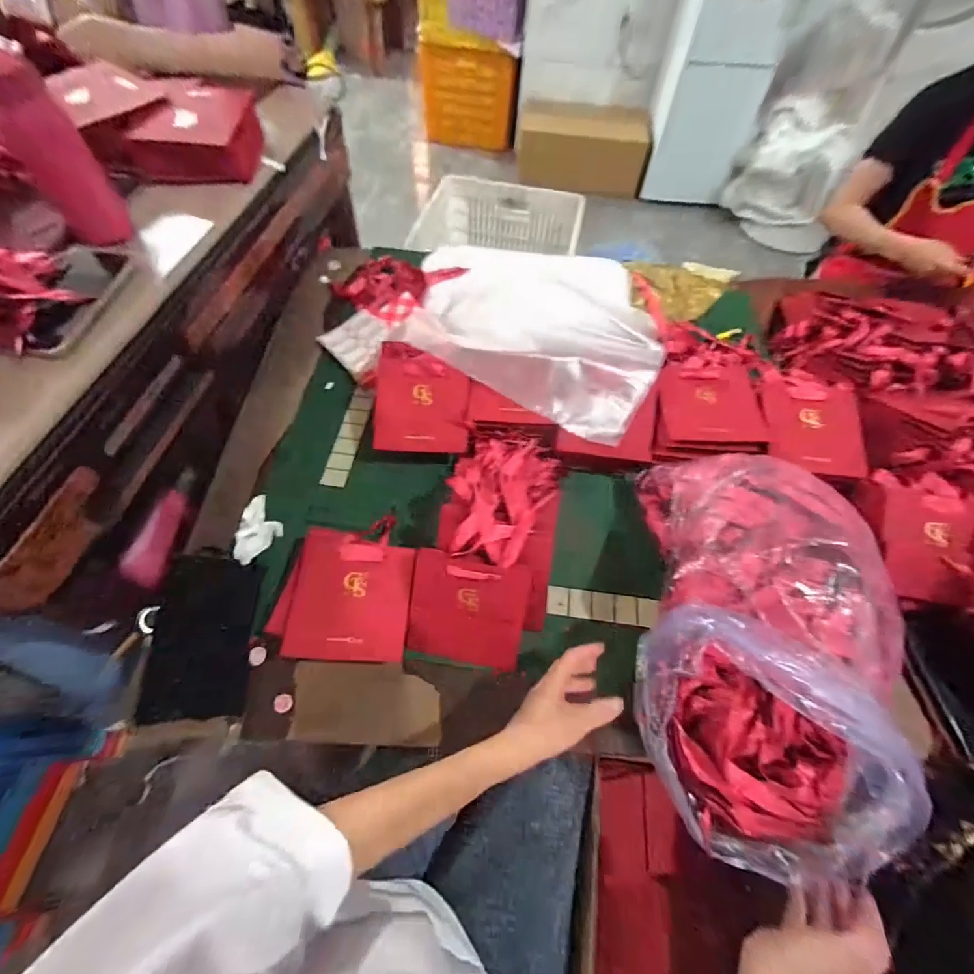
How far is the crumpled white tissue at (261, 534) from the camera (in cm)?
63.0
